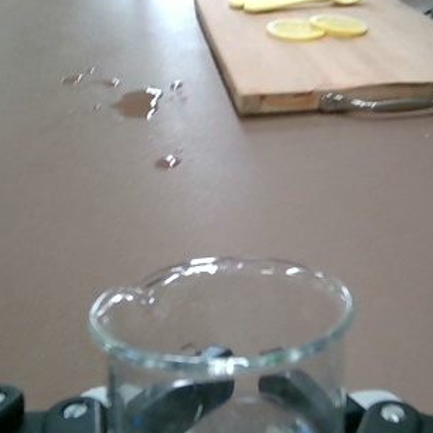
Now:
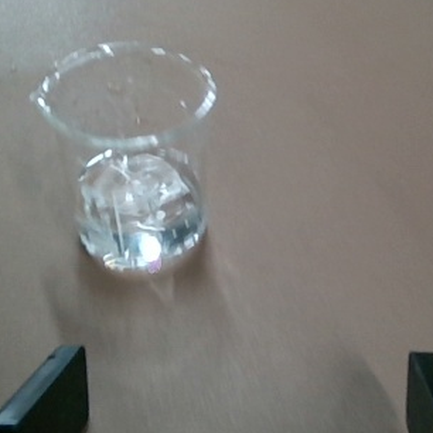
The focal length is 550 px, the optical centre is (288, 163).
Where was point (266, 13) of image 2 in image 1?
[371, 347]
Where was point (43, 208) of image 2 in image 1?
out of view
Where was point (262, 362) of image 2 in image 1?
out of view
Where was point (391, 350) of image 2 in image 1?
out of view
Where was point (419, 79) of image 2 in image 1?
out of view
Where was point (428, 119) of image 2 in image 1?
out of view
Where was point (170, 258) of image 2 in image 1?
out of view
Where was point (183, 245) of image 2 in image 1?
out of view
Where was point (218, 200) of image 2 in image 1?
out of view
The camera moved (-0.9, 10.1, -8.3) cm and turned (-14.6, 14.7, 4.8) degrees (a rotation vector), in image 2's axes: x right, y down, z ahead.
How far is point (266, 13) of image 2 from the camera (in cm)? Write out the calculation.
In image 1: (371, 347)
Lens distortion: small
With the camera's turn undone = (371, 347) rotated by (14.6, -14.7, -4.8) degrees = (236, 198)
Parallax in y = 198 − 13 = 185 px
Pixels from centre = 198 − 163 = 35 px
Depth = (focal length × move down − pixels from centre × move ahead) / parallax = (550 × 10.1 − 35 × (-8.3)) / 185 = (5555 − (-290.5)) / 185 = 5845.5 / 185 = 31.6 cm
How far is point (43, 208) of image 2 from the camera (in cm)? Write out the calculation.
In image 1: out of view, so can't triangulate
Depth ≈ 19.4 cm
